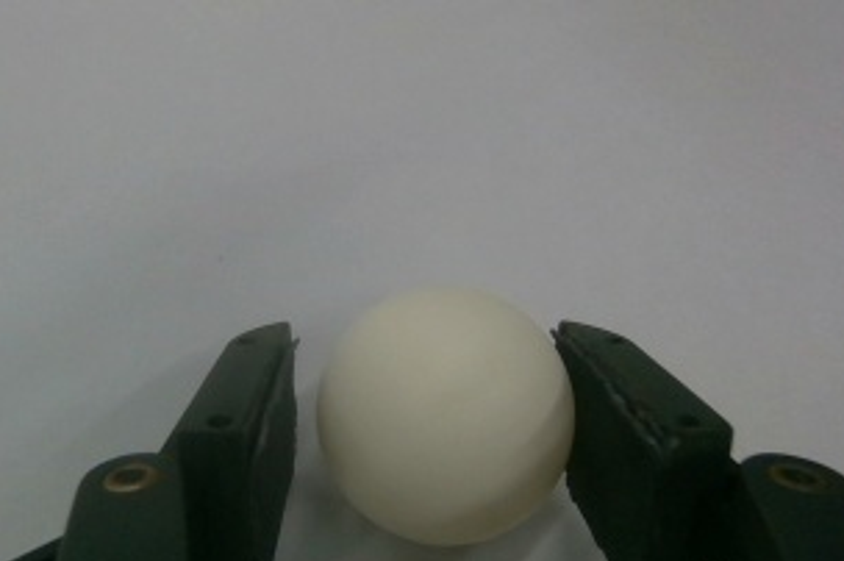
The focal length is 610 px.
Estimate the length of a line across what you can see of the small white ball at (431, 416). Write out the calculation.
Actual size ≈ 3.4 cm
Edge pixels: (317, 416), (573, 416)
Apparent size = 573 − 317 = 256 px
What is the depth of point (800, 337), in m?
0.138
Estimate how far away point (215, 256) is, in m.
0.135
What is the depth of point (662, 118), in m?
0.176
